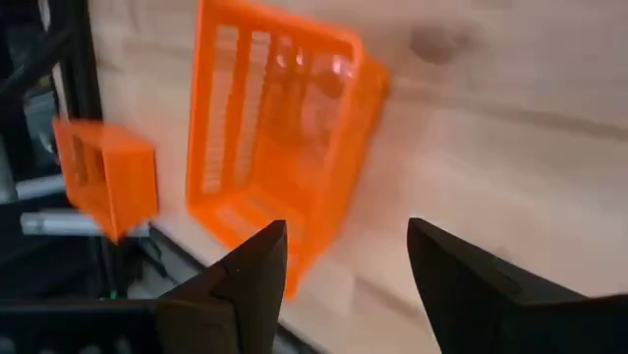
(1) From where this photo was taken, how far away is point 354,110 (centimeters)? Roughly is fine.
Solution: Close to 16 cm.
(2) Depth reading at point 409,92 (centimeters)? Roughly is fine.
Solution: It's roughly 18 cm from the lens.
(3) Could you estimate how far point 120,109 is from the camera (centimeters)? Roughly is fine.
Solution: Point 120,109 sits about 43 cm away.
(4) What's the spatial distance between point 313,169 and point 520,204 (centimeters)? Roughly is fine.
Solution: Around 13 cm, point to point.
